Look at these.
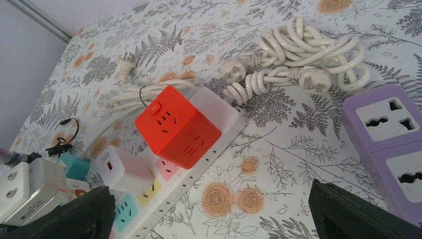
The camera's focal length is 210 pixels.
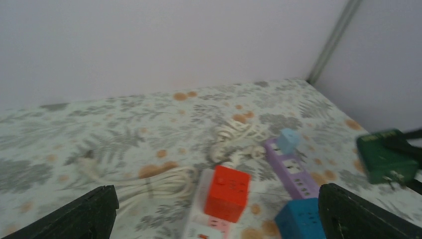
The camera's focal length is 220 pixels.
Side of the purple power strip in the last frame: right.
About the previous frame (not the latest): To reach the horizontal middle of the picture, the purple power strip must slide left.
